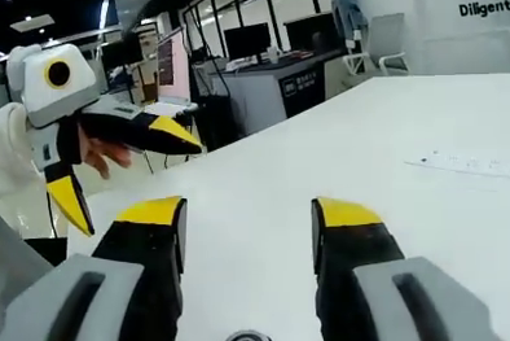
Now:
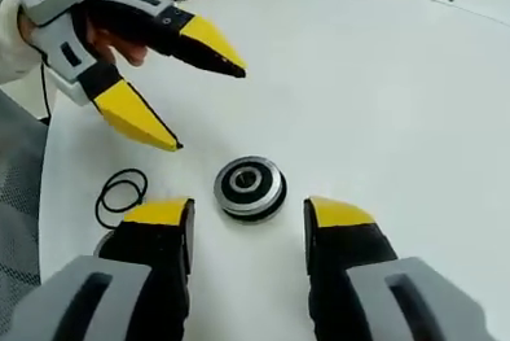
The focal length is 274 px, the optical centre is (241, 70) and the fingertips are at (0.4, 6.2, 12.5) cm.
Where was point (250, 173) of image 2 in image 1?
out of view
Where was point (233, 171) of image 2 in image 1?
[236, 340]
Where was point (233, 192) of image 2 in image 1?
out of view
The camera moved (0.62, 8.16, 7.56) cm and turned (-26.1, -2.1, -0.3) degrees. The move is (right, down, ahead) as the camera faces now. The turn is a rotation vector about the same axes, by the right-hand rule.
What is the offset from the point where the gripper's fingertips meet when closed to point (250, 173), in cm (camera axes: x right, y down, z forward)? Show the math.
Match in image 1: out of view, so can't triangulate
Depth ≈ 15.6 cm
Right of the camera ≈ 0.5 cm
Down from the camera ≈ 6.1 cm
From the fingertips = (right, down, depth) - fingertips = (0.5, 6.1, 15.6) - (0.4, 6.2, 12.5) = (0.1, -0.1, 3.1) cm
Between the fingers? no
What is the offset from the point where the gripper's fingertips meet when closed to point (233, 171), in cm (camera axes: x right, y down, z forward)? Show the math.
Match in image 1: (236, 340)
Lens distortion: too large to triangulate
Depth ≈ 16.0 cm
Right of the camera ≈ -0.5 cm
Down from the camera ≈ 6.2 cm
From the fingertips = (right, down, depth) - fingertips = (-0.5, 6.2, 16.0) - (0.4, 6.2, 12.5) = (-0.9, 0.0, 3.5) cm
Between the fingers? no
